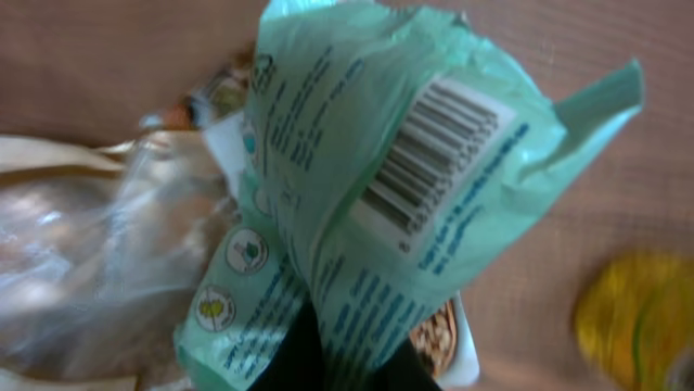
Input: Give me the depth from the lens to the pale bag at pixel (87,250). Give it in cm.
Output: about 14.3 cm
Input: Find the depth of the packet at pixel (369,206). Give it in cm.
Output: about 6.1 cm
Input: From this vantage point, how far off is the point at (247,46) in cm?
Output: about 13.6 cm
